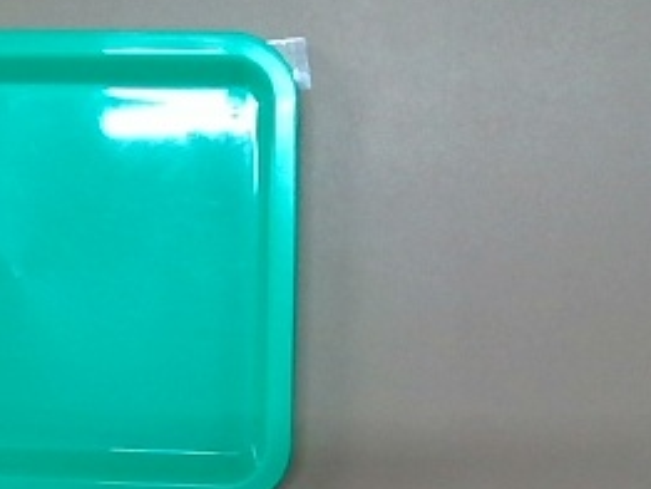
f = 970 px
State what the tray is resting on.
The tray is resting on a plain grey surface.
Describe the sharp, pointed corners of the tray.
The tray's corners are rounded, not sharp and pointed.
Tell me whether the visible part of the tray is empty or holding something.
It's empty.
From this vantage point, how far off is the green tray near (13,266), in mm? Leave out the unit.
562
